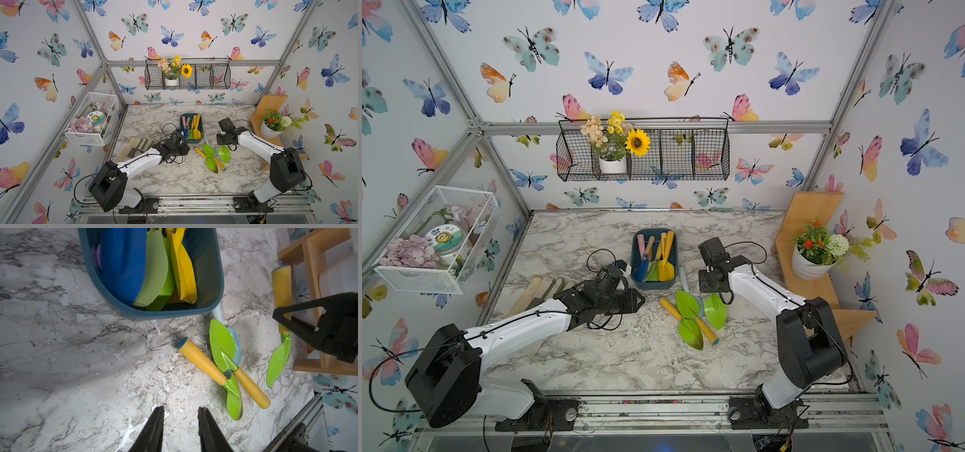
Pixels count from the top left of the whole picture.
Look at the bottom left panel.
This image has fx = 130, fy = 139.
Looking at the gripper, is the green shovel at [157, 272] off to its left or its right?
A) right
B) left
B
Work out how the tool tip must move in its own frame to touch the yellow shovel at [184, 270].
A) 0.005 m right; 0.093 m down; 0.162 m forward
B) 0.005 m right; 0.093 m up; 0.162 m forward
B
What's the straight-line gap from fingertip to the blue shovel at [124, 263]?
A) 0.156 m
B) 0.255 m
A
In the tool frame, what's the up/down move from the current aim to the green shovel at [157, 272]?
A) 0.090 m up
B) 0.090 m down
A
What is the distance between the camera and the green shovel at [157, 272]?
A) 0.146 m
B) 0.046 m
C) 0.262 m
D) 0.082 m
A
